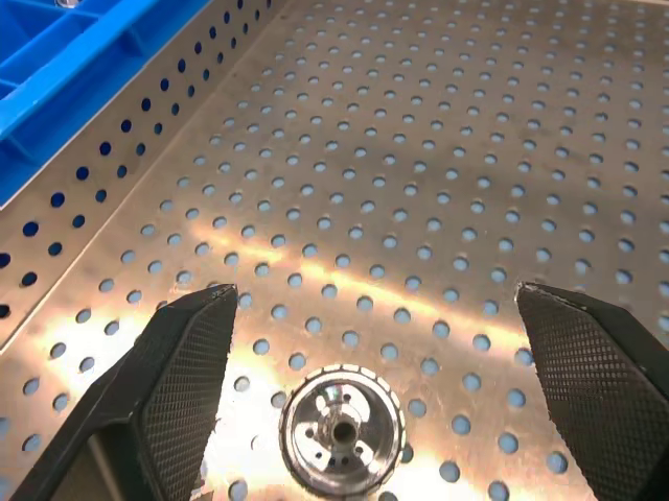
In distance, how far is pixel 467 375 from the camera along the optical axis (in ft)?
0.537

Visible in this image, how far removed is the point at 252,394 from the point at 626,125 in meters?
0.235

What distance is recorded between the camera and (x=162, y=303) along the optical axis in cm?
18.8

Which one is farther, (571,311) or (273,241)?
(273,241)

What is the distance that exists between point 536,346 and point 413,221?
4.46 inches

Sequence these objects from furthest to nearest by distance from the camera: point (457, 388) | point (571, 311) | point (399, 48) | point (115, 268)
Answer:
point (399, 48) > point (115, 268) > point (457, 388) > point (571, 311)

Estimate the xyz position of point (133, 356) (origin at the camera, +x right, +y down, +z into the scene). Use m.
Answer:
(-0.032, 0.017, 0.066)

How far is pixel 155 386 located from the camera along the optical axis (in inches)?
2.38

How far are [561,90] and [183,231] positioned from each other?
227 mm

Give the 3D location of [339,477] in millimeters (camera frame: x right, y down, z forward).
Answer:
(3, 79, 143)

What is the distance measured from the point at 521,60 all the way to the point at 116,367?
0.283m

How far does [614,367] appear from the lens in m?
0.068

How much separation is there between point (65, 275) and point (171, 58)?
0.123m

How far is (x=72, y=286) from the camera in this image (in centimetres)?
19.3

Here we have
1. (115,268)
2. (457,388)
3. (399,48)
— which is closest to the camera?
(457,388)

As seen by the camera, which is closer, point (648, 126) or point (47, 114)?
point (47, 114)

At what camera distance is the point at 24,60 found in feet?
0.705

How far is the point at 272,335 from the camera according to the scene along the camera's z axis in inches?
6.96

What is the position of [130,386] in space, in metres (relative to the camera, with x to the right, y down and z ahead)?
(-0.029, 0.020, 0.060)

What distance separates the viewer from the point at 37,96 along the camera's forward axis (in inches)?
6.41

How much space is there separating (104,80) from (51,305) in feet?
0.351

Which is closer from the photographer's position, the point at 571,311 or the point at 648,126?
the point at 571,311

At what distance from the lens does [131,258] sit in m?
0.200
